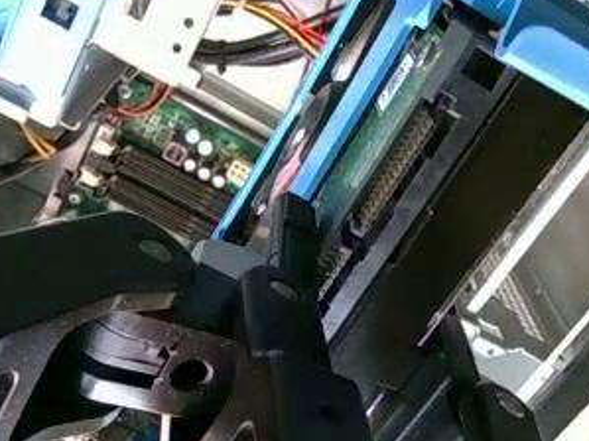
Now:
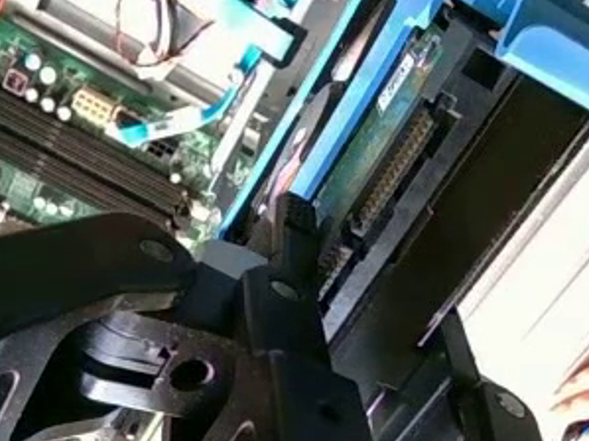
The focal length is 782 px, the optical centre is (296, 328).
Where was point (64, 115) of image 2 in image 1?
[218, 182]
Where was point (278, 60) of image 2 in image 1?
hidden
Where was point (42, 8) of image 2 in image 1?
[200, 87]
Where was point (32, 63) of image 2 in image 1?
[192, 137]
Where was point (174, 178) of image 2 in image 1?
hidden
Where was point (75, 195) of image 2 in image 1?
hidden
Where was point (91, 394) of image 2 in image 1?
on the gripper
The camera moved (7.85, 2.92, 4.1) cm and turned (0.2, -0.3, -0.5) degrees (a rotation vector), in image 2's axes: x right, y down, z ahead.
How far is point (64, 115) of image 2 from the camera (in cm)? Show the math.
Same point in image 1: (218, 182)
Lens distortion: small
Corrected for the turn = (218, 182) rotated by (-0.2, 0.3, 0.5) degrees = (223, 184)
Parallax in x = 223 - 64 = 159 px
Pixels from centre = 223 - 296 = -73 px
Depth = (focal length · move right - pixels from centre · move ahead) / parallax = (782 · 7.85 - (-73) · 4.1) / 159 = (6138.7 - (-299.3)) / 159 = 6438 / 159 = 40.5 cm
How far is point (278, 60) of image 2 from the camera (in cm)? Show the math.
Same point in image 1: hidden, so can't triangulate
Depth by eye ≈ 22.7 cm
